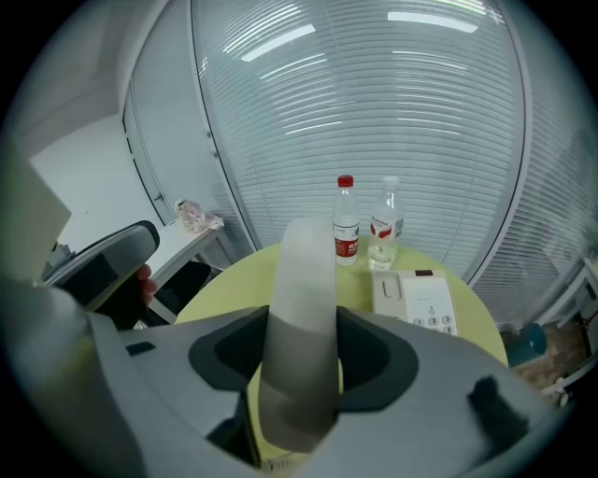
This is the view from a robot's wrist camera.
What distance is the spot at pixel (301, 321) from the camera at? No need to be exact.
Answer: 4 in
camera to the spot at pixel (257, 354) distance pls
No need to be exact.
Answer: 3 in
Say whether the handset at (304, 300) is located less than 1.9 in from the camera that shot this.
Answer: Nope
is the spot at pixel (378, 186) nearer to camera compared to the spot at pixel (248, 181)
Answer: Yep
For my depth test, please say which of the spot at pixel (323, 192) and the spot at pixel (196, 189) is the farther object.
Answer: The spot at pixel (196, 189)
